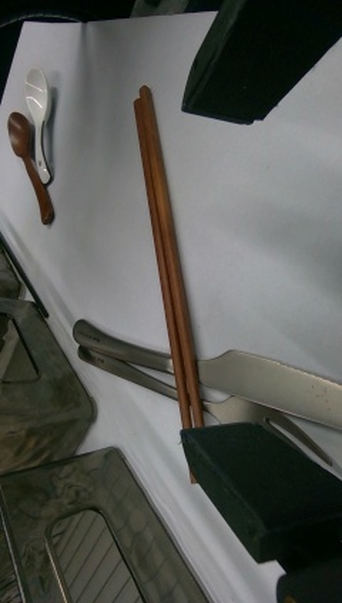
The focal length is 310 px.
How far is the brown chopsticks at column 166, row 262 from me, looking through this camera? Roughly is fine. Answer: Roughly 0.18 m from the viewpoint.
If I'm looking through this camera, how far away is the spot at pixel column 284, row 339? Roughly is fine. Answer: Approximately 0.14 m.
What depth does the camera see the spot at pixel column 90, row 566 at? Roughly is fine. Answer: Approximately 0.21 m.
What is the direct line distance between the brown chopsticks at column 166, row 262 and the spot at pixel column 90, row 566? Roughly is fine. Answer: I'd say 0.21 m.
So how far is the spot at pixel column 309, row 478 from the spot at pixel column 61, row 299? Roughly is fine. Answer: It comes to 0.25 m.
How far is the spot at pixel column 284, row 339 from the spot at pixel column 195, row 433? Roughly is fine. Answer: They're about 0.08 m apart.
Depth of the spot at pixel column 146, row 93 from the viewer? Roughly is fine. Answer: It's roughly 0.22 m from the lens.
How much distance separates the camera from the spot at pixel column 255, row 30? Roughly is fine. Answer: It's 0.06 m away.
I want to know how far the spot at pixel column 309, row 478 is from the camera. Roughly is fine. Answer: The depth is 0.06 m.
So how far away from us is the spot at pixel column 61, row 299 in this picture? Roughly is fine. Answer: Looks like 0.28 m.
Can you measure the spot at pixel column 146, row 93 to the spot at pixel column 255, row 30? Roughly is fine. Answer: It's about 0.18 m.
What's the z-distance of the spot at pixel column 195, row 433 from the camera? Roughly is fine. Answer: Close to 0.08 m.
